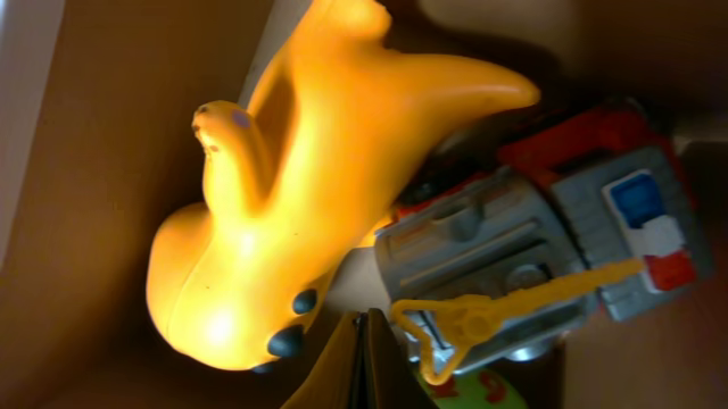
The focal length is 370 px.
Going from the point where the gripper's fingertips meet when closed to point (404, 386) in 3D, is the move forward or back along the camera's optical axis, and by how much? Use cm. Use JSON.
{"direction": "back", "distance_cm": 3.4}

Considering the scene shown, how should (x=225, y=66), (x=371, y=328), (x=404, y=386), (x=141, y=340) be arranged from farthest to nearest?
(x=141, y=340) → (x=225, y=66) → (x=371, y=328) → (x=404, y=386)

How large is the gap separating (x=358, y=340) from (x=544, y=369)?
126 mm

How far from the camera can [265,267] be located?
116mm

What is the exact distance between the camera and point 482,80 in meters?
0.103

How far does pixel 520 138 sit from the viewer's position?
121 millimetres

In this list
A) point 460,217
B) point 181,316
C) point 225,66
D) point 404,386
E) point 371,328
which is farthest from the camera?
point 225,66

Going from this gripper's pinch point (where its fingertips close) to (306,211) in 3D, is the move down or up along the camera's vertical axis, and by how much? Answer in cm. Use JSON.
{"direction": "up", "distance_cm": 3.2}

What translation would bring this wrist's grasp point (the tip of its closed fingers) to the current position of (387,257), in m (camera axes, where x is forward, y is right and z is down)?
(0.015, 0.008, -0.019)

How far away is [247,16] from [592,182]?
138 mm

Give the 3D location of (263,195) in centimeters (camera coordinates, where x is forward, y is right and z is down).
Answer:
(10.6, -2.8, -0.2)

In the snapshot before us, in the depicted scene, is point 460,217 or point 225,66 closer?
point 460,217

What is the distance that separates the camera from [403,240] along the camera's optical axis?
110 mm

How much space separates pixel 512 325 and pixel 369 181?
5.6cm

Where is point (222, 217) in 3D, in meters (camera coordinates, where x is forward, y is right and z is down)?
(0.110, -0.041, 0.004)

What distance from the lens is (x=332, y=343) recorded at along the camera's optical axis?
77mm

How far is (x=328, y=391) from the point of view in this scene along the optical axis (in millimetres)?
60

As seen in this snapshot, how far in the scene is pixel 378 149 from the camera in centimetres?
10.7

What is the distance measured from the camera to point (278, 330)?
127mm

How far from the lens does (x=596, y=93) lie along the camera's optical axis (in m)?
0.146

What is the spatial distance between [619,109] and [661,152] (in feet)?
0.065

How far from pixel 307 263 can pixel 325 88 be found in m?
0.054

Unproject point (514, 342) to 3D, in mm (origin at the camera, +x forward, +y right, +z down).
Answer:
(98, 41, 37)

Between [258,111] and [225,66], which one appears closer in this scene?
[258,111]

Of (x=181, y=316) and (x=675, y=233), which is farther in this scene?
(x=181, y=316)

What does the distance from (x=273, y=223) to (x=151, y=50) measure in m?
0.067

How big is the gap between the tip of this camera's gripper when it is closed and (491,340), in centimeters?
3.6
